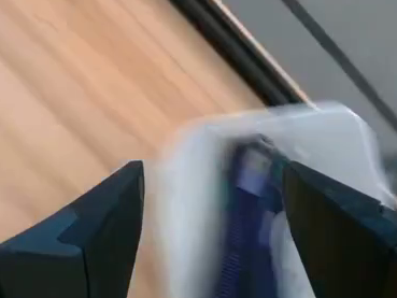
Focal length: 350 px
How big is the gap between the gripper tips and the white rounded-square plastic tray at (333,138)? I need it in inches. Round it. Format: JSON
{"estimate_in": 6}

